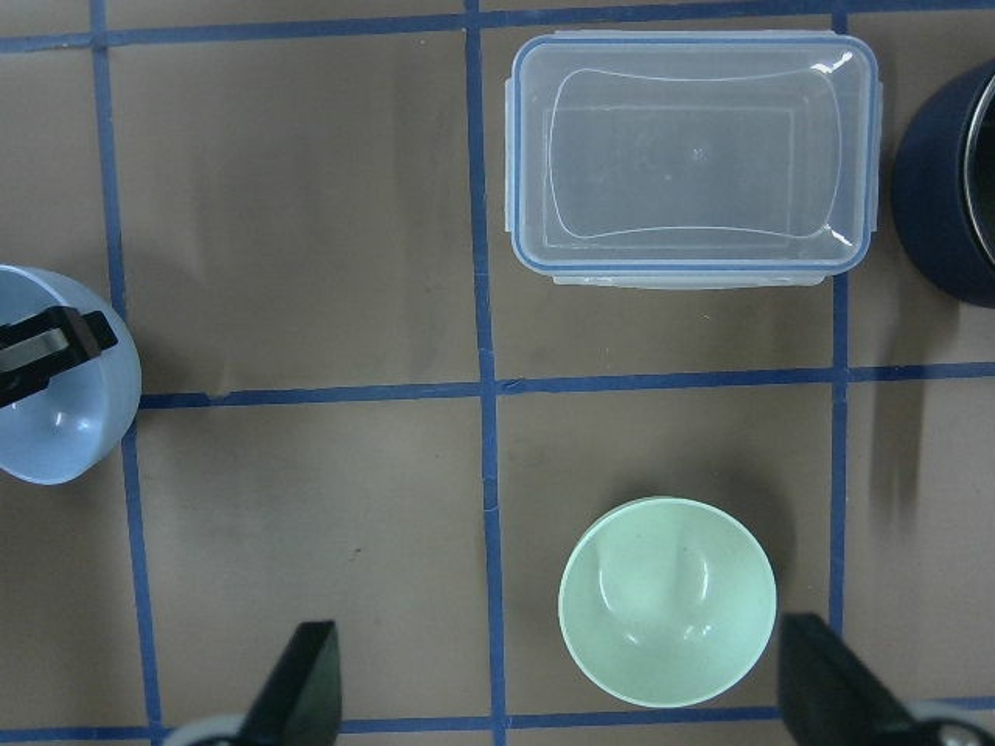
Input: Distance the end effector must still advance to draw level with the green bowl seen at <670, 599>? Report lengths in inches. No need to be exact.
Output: 13 inches
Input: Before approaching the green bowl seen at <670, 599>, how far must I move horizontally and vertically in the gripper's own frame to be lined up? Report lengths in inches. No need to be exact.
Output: Right 4 inches, down 5 inches
